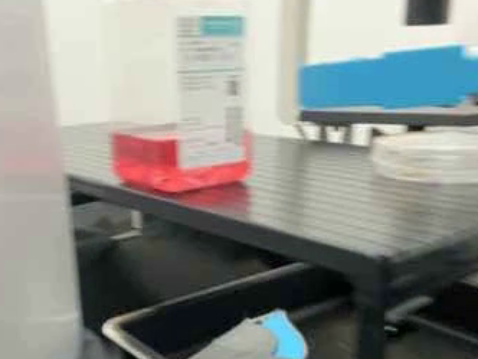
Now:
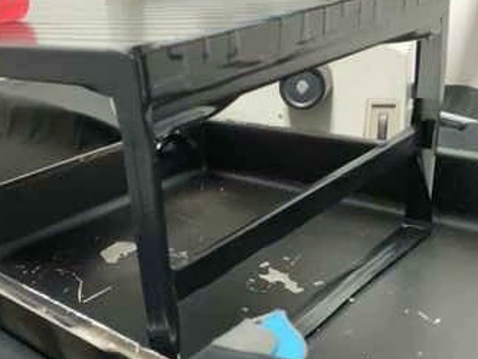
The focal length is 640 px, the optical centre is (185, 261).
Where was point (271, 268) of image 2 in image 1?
out of view
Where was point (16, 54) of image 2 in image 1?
[270, 233]
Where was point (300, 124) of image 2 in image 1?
hidden
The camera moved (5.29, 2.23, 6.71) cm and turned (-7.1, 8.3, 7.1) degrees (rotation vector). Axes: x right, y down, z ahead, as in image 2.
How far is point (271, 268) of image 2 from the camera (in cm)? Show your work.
Match in image 1: out of view, so can't triangulate
Depth ~ 38.7 cm
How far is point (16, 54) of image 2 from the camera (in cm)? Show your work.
Match in image 1: (270, 233)
Lens distortion: small
With the camera's turn undone = (270, 233) rotated by (7.1, -8.3, -7.1) degrees = (168, 149)
Parallax in x = 168 - 16 = 152 px
Pixels from centre = 168 - 185 = -17 px
Depth = (focal length * move right - pixels from centre * move ahead) / parallax = (640 * 5.29 - (-17) * 6.71) / 152 = (3385.6 - (-114.07)) / 152 = 3499.67 / 152 = 23.0 cm
